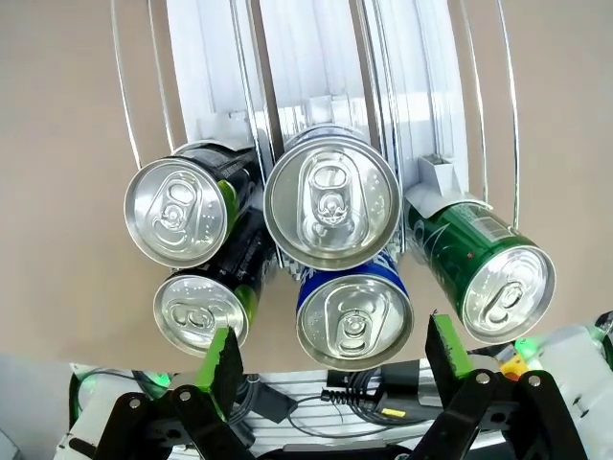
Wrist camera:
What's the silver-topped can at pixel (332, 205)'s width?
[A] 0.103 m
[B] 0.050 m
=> B
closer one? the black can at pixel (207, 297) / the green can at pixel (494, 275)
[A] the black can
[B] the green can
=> B
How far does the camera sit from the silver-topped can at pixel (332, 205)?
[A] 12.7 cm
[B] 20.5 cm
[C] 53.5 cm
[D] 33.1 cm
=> A
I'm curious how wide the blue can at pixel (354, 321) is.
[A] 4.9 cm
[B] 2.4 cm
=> A
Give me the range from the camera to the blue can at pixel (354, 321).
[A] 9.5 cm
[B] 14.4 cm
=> B
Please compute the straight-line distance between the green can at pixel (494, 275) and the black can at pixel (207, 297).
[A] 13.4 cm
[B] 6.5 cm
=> A
